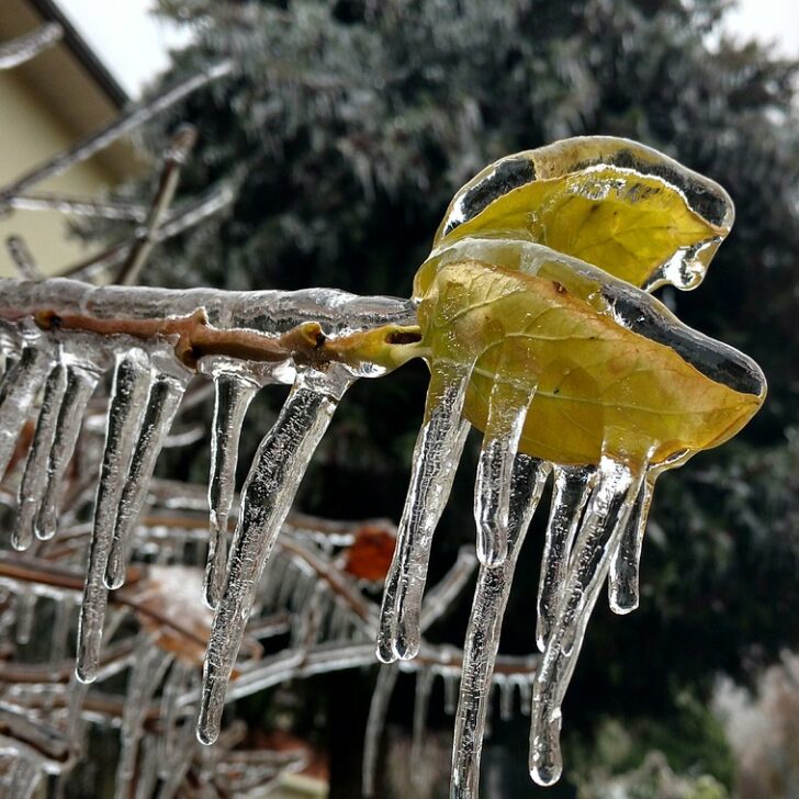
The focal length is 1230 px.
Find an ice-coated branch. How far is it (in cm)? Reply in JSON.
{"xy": [79, 205], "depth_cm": 45.2}
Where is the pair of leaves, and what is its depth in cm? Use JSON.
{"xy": [585, 305], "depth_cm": 13.5}
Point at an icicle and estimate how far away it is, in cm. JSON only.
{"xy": [263, 527], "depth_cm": 15.4}
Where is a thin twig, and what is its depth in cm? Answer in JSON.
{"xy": [158, 204], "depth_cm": 37.4}
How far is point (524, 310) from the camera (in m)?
0.136
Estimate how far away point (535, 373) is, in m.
0.139
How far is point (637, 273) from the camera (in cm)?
15.6
